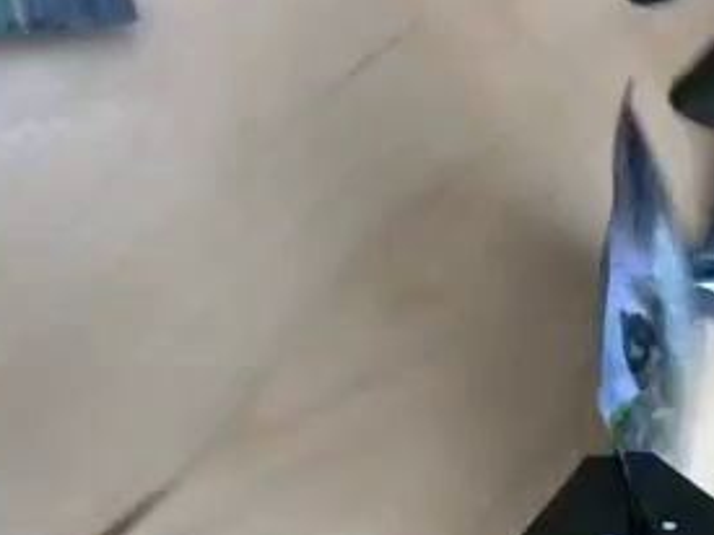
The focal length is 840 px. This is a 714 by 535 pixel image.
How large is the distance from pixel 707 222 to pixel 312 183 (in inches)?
3.14

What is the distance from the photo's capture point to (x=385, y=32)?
130 mm

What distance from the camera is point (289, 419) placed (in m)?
0.12

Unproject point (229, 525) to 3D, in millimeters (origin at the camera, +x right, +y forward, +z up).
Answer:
(-17, 118, -36)

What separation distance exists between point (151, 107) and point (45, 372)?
36 millimetres

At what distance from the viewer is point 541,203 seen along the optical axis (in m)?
0.14

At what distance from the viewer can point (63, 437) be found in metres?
0.11

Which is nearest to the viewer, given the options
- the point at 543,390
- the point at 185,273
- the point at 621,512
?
the point at 621,512

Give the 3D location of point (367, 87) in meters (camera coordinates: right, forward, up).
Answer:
(0.002, 0.129, 0.026)

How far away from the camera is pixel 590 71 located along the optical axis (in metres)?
0.15

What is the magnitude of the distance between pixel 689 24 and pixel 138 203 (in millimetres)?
107

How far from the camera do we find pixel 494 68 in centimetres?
13.8

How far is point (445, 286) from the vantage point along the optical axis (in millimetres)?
133

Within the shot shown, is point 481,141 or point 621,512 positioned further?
point 481,141

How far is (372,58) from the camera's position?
5.09 inches

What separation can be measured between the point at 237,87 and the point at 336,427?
49 mm

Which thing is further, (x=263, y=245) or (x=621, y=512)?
(x=263, y=245)

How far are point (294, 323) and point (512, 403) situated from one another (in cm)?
4.0

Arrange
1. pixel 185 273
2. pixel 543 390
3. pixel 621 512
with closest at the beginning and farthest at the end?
pixel 621 512
pixel 185 273
pixel 543 390

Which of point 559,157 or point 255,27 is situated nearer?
point 255,27

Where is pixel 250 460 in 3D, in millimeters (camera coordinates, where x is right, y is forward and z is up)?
(-14, 119, -27)

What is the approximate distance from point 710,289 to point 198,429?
9.3cm

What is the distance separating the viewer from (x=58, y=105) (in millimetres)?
112
